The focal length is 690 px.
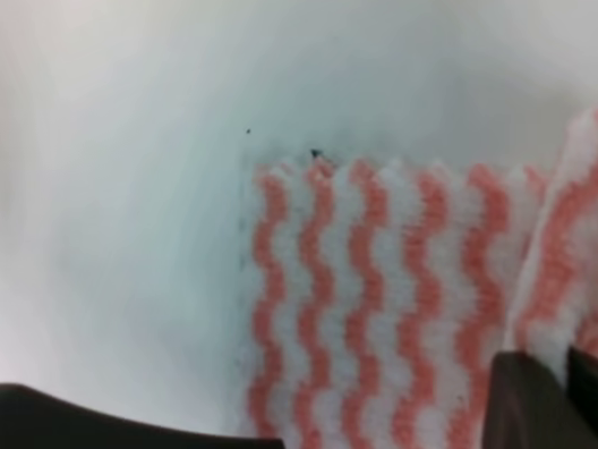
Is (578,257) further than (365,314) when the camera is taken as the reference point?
No

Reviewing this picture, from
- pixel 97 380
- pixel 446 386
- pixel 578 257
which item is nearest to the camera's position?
pixel 578 257

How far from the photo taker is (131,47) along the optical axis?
0.21 metres

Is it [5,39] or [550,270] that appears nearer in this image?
[550,270]

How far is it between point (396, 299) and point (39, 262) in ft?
0.39

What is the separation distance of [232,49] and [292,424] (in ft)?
0.34

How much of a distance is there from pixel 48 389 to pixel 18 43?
11.1 cm

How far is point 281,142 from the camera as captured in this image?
7.50 inches

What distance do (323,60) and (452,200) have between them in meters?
0.05

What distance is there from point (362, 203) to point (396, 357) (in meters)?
0.04

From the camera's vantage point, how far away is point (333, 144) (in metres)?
0.18

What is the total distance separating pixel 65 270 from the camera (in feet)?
0.71

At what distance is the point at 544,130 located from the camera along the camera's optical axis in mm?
167

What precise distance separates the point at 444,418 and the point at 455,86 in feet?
0.27

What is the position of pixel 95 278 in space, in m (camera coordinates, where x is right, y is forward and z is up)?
(-0.063, 0.211, -0.017)

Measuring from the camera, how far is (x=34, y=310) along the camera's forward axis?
0.22 metres

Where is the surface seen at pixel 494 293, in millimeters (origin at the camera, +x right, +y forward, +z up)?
(46, 163, -16)

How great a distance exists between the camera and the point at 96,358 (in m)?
0.21

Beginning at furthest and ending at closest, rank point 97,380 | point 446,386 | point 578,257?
point 97,380 > point 446,386 > point 578,257

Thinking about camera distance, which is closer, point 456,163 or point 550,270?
point 550,270

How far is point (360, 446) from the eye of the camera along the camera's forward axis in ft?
0.56

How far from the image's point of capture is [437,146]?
0.17m

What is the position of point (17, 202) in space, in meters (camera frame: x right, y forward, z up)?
(-0.091, 0.222, 0.007)
